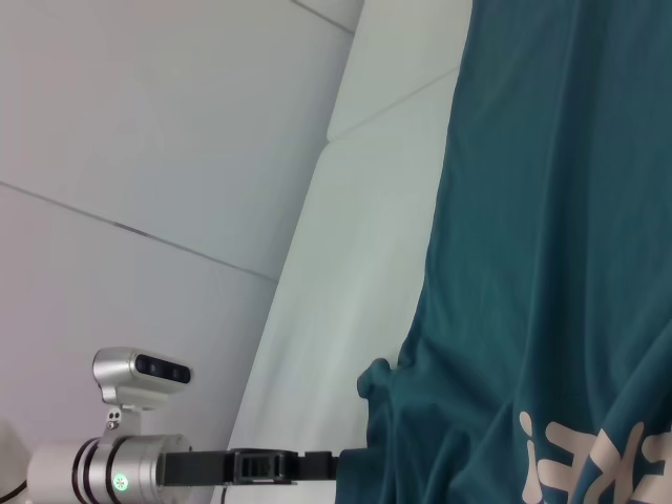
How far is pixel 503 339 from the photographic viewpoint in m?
0.401

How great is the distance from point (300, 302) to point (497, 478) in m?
0.459

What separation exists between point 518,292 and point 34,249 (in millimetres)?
672

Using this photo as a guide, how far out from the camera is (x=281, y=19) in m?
0.964

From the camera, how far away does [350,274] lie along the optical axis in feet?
2.268

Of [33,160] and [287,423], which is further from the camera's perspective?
[33,160]

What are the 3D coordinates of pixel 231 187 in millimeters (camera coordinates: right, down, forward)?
(-163, -100, 939)

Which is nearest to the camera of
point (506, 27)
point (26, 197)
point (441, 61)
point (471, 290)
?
point (471, 290)

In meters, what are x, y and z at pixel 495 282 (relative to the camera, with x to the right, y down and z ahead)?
(0.108, 0.020, 0.448)

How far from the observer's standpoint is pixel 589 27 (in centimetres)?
44.7

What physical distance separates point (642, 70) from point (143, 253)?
0.691 metres

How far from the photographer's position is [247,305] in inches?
37.43

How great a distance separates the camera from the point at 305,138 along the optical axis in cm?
97.9

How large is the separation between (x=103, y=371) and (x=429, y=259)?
275mm

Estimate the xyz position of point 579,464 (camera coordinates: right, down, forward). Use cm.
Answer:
(12.2, 10.8, 33.0)

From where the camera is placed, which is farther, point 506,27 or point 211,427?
point 211,427

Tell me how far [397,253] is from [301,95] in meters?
0.457

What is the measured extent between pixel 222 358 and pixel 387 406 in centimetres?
49.8

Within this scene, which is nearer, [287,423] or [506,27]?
[506,27]

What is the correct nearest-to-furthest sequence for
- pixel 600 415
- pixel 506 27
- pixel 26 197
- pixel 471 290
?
1. pixel 600 415
2. pixel 471 290
3. pixel 506 27
4. pixel 26 197

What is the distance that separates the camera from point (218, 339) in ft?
3.070

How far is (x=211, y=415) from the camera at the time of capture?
0.931 m

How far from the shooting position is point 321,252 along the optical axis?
2.595ft
